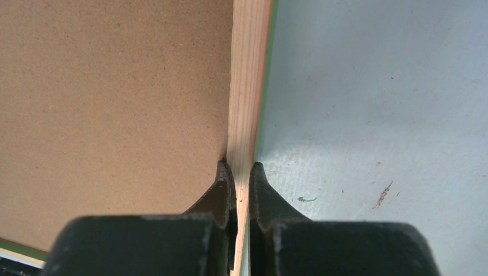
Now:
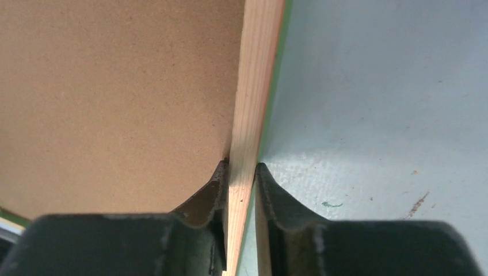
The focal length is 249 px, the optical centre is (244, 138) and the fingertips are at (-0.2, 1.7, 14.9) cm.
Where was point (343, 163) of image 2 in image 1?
[313, 158]
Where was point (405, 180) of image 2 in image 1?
[371, 171]
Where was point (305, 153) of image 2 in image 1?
[277, 151]
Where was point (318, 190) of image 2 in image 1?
[293, 186]
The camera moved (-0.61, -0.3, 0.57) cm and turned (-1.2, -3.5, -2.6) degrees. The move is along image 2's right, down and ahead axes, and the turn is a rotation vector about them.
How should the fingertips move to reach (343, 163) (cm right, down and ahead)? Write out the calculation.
Match in image 1: (313, 158)
Lens distortion: small
Without the rotation = (313, 158) rotated by (1.2, 3.5, 2.6) degrees = (329, 157)
Disparity in x = 329 − 343 = -14 px
Pixels from centre = 329 − 244 = 85 px
Depth = (focal length × move right − pixels from centre × move ahead) ÷ disparity = (249 × (-0.61) − 85 × 0.57) ÷ (-14) = (-151.89 − 48.45) ÷ (-14) = -200.34 ÷ (-14) = 14.3 cm
Right of the camera = (x − centre x) × depth ÷ focal length = (343 − 244) × 14.3 ÷ 249 = 5.7 cm
Down from the camera = (y − centre y) × depth ÷ focal length = (163 − 138) × 14.3 ÷ 249 = 1.4 cm
From the fingertips = (right, down, depth) − fingertips = (5.7, 1.4, 14.3) − (-0.2, 1.7, 14.9) = (5.9, -0.3, -0.6) cm
Would closing now pinch that exact spot? no
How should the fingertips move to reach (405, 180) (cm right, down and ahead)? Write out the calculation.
Match in image 1: (371, 171)
Lens distortion: small, but there's too little parallax to triangulate reliably
Depth ≈ 13.1 cm
Right of the camera ≈ 8.6 cm
Down from the camera ≈ 2.3 cm
From the fingertips = (right, down, depth) − fingertips = (8.6, 2.3, 13.1) − (-0.2, 1.7, 14.9) = (8.8, 0.6, -1.8) cm
Would closing now pinch that exact spot? no
